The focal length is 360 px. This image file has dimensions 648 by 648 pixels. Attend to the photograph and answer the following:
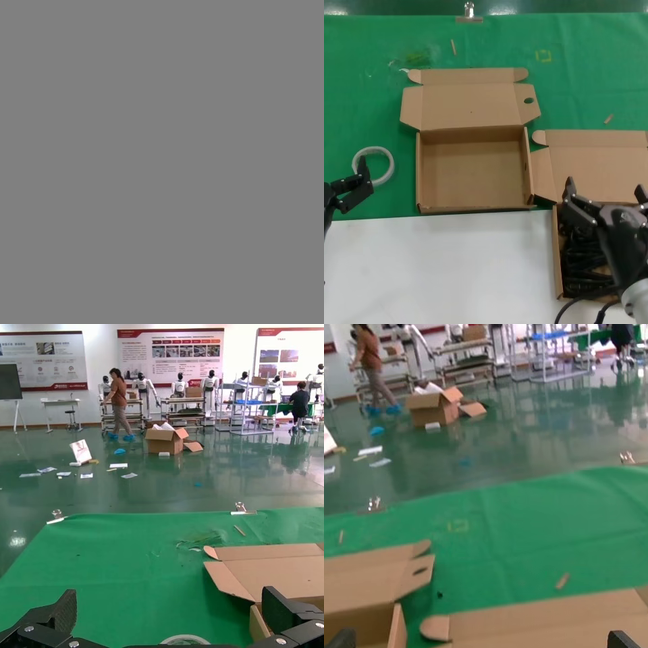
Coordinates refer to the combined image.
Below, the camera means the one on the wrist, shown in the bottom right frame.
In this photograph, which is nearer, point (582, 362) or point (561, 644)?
point (561, 644)

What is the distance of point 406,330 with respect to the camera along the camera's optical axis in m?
6.544

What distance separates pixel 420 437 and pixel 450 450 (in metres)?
0.734

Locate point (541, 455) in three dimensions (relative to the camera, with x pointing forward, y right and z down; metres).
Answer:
(3.278, 0.504, -0.279)

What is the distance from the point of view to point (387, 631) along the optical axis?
0.427 m

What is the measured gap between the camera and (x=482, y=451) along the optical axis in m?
3.532

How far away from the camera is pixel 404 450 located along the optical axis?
12.659 ft

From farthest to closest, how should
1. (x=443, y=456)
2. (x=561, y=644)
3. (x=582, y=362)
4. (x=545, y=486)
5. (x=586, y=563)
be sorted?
1. (x=582, y=362)
2. (x=443, y=456)
3. (x=545, y=486)
4. (x=586, y=563)
5. (x=561, y=644)

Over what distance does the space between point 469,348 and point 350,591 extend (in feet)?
21.794

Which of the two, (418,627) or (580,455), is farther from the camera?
(580,455)

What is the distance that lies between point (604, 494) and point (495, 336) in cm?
666.6

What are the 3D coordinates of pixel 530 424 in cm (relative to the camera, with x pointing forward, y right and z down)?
(419.8, 51.1, -71.8)

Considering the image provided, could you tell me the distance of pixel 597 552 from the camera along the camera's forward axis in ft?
1.789

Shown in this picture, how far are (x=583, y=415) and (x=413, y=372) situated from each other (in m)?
3.863

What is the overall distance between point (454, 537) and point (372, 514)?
0.237 m

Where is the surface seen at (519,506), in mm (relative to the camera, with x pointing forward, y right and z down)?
(714, 65, 42)

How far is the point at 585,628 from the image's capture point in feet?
1.334

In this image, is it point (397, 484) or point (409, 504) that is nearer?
point (409, 504)

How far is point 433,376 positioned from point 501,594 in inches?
271.64

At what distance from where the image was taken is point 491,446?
11.960ft

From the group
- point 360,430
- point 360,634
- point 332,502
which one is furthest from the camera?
point 360,430

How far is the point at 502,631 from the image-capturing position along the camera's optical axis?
1.383ft

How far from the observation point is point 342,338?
656.5 cm
